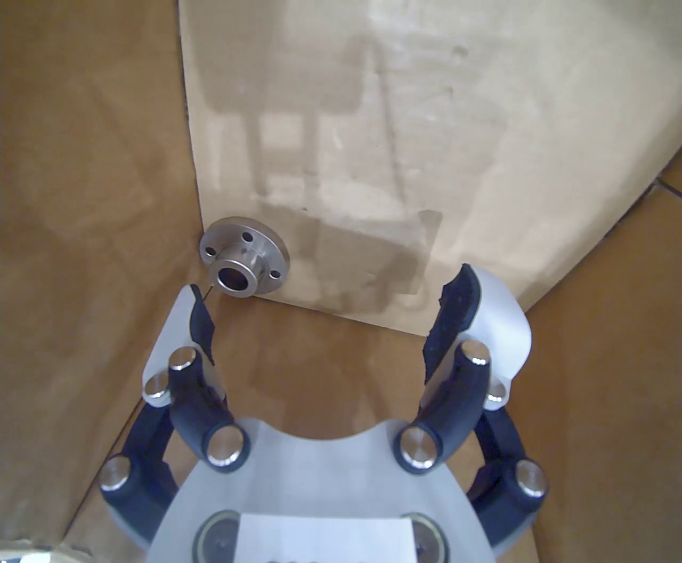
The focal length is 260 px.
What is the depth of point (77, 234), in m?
0.081
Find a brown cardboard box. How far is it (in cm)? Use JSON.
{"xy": [373, 133], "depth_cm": 10.8}
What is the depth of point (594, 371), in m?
0.111
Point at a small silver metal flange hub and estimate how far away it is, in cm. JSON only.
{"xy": [244, 262], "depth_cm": 14.9}
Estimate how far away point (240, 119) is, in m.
0.113
